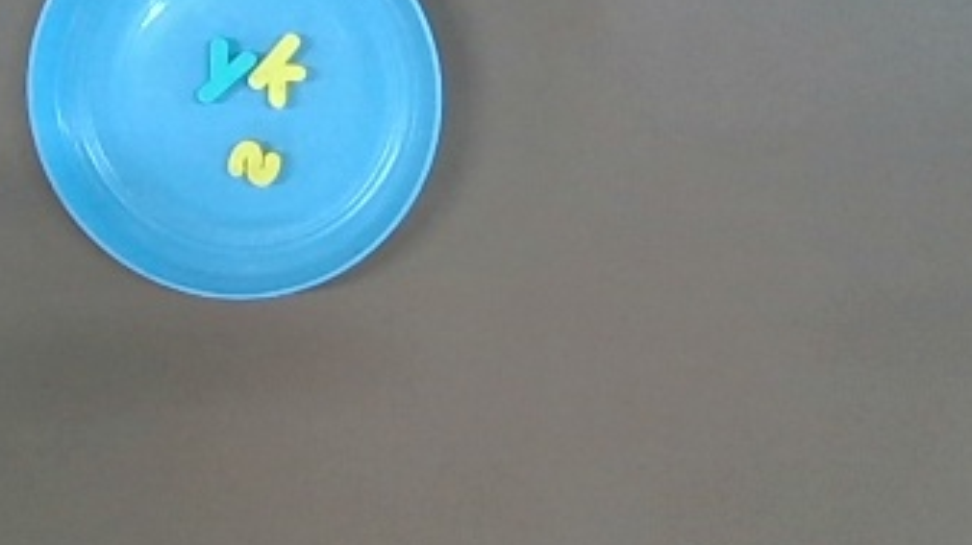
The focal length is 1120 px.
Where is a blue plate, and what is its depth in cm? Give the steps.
Position in the image: (142, 111)
Opposite edges: (27, 93), (439, 93)
Span in pixels = 439 − 27 = 412 px
Actual span ≈ 19.6 cm
Depth = focal length × actual span / span in pixels = 1120 × 19.6 / 412 = 53.3 cm
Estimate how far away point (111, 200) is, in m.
0.552
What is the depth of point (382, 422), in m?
0.582
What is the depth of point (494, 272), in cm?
56.8
